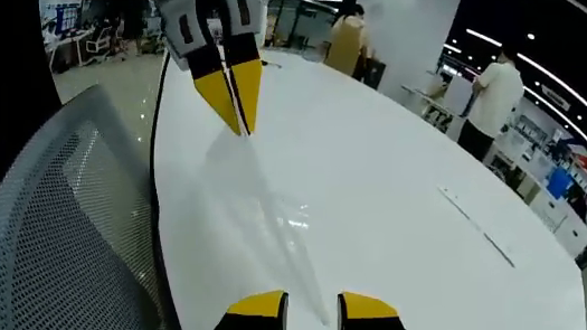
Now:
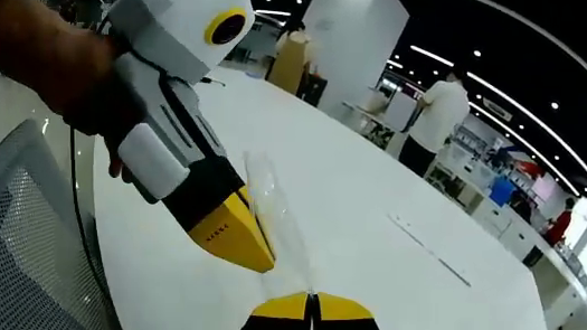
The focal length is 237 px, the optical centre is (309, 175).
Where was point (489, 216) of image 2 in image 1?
[545, 208]
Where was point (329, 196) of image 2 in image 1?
[377, 163]
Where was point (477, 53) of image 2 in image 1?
[531, 36]
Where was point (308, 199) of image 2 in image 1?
[355, 164]
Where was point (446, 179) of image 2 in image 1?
[506, 169]
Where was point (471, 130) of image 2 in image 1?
[531, 119]
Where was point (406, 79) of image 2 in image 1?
[465, 65]
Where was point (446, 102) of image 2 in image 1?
[500, 84]
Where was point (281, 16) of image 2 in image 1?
[334, 2]
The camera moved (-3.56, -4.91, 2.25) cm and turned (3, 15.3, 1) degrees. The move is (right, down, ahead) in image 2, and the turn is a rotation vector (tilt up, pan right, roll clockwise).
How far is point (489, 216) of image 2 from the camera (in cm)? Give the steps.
Same point in image 1: (545, 208)
Lens distortion: too large to triangulate
Depth ≈ 183.3 cm
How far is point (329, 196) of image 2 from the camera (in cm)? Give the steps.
Same point in image 1: (377, 163)
Lens distortion: small
With the camera's turn undone = (377, 163) rotated by (-3, -15.3, -1) degrees = (312, 175)
Disparity in y = 175 - 196 = -21 px
Pixels from centre = 175 - 175 = 0 px
Depth = (focal length × move down - pixels from centre × move ahead) / disparity = (237 × (-4.91) - 0 × 2.25) / (-21) = (-1163.67 - 0) / (-21) = -1163.67 / (-21) = 55.4 cm
